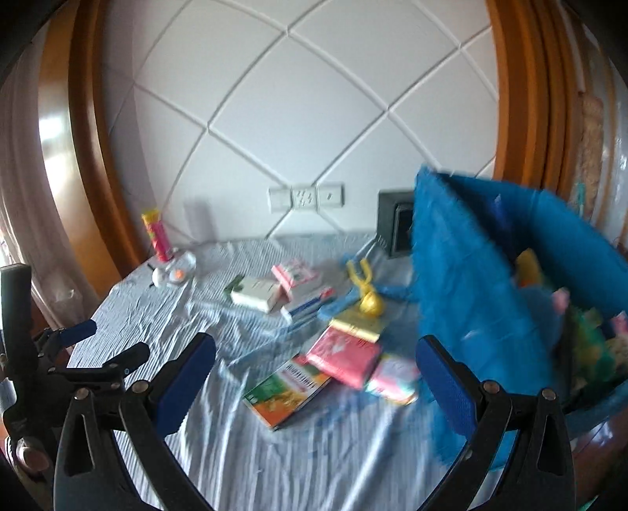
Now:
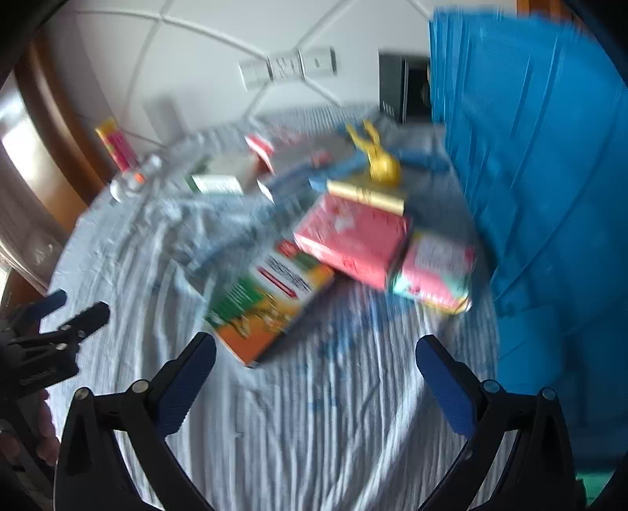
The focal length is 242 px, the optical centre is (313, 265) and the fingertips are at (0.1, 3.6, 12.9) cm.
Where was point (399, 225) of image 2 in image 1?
[373, 350]
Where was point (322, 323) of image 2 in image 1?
[320, 407]
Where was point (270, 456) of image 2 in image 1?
[281, 485]
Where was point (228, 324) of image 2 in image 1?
[260, 403]
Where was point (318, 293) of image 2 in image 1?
[319, 389]
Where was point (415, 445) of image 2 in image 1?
[376, 482]
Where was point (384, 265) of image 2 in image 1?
[361, 375]
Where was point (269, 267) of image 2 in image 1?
[289, 371]
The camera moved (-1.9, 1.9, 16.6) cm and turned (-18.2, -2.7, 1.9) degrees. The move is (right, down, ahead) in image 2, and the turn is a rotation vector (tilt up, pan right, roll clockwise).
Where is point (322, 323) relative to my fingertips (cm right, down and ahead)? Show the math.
Same point in image 1: (320, 407)
Lens distortion: too large to triangulate
Estimated depth ≈ 26.1 cm
Right of the camera = (x - centre x) · depth / focal length = (322 - 313) · 26.1 / 242 = 1.0 cm
Down from the camera = (y - centre y) · depth / focal length = (323 - 265) · 26.1 / 242 = 6.3 cm
Offset = (right, down, depth) - fingertips = (1.0, 6.3, 26.1) - (0.1, 3.6, 12.9) = (0.9, 2.7, 13.2) cm
Between the fingers? no
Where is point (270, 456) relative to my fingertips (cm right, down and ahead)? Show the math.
Same point in image 1: (281, 485)
Lens distortion: too large to triangulate
Estimated depth ≈ 18.6 cm
Right of the camera ≈ -4.4 cm
Down from the camera ≈ 19.3 cm
Offset = (right, down, depth) - fingertips = (-4.4, 19.3, 18.6) - (0.1, 3.6, 12.9) = (-4.5, 15.7, 5.7) cm
Between the fingers? no
